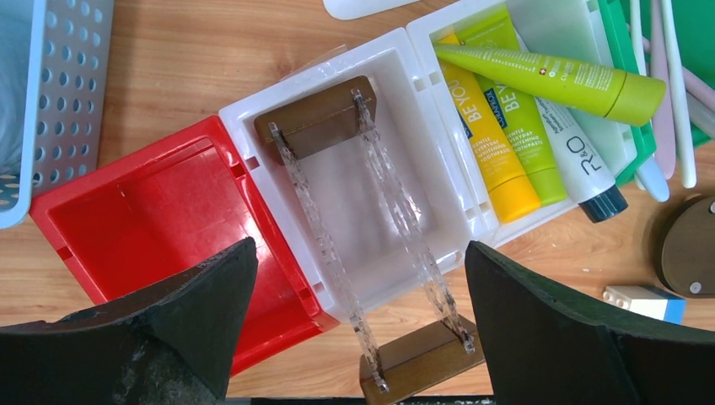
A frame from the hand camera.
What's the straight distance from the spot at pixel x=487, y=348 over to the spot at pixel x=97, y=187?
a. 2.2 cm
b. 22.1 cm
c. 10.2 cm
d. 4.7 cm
b
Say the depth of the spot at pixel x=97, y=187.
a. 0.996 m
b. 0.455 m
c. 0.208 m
c
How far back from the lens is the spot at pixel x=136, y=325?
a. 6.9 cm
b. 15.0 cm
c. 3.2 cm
a
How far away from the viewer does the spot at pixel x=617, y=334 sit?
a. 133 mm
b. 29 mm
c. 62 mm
c
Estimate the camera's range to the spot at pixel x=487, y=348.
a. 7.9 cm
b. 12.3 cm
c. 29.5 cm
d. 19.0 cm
b
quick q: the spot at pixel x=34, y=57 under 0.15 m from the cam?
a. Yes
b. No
b
